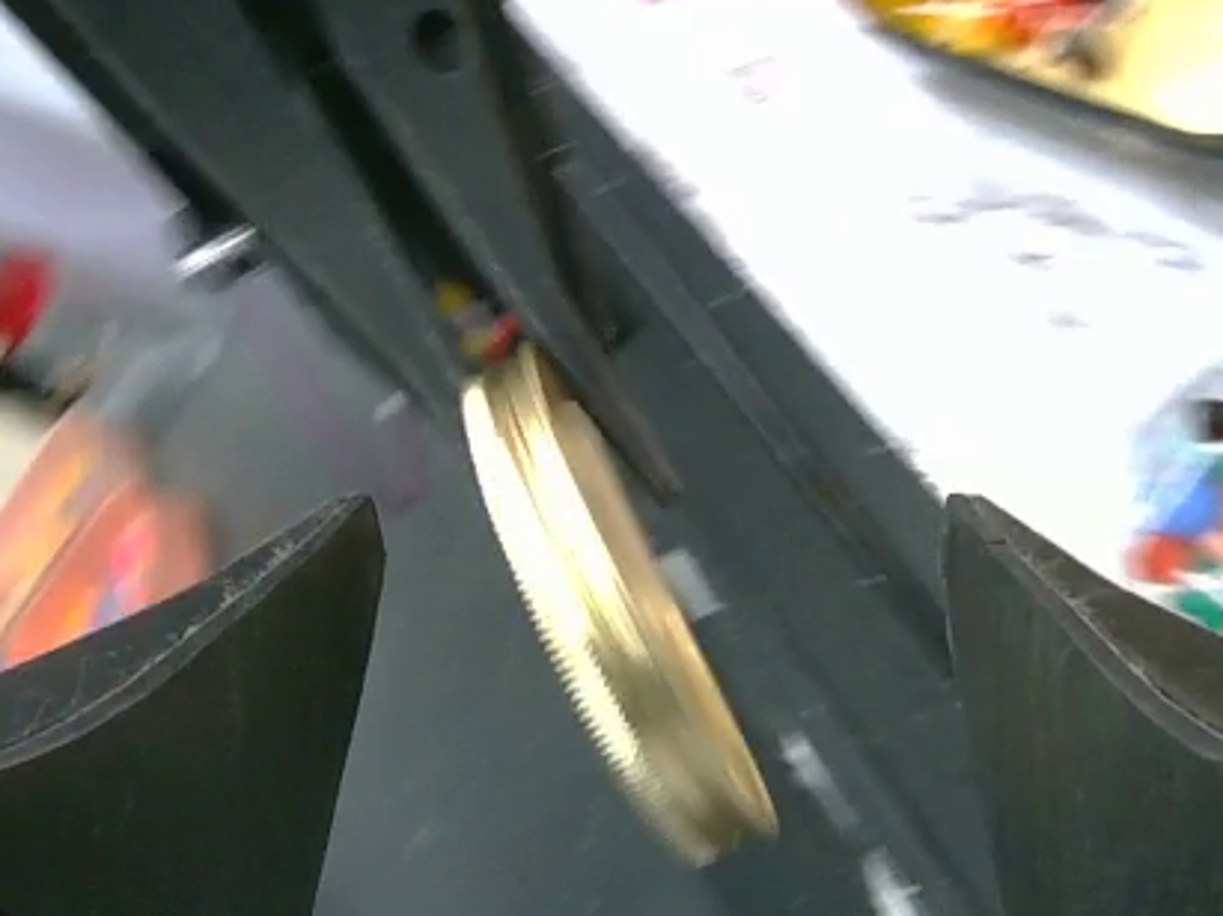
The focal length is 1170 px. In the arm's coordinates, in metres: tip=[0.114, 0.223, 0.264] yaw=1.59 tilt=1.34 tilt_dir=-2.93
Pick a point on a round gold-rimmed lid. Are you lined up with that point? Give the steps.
Round gold-rimmed lid: at (608, 617)
Going straight down, the gripper lands at: (656, 526)
Offset right in the picture: about -0.004 m
Offset up in the picture: about -0.012 m
Picture right, in the arm's axes = (cos(yaw), sin(yaw)) = (cos(1.59), sin(1.59)) = (-0.019, 1.000)
Picture up, in the arm's axes = (-sin(yaw), cos(yaw)) = (-1.000, -0.019)
Move = offset right * picture right + offset up * picture up = -0.004 * (-0.019, 1.000) + (-0.012) * (-1.000, -0.019) = (0.012, -0.004) m
Goal = tip + move = (0.114, 0.223) + (0.012, -0.004) = (0.126, 0.219) m
Distance to move = sqrt(0.012^2 + (-0.004)^2) = 0.013 m
Lined up (within 0.02 m)? 0.013 < 0.02, so yes
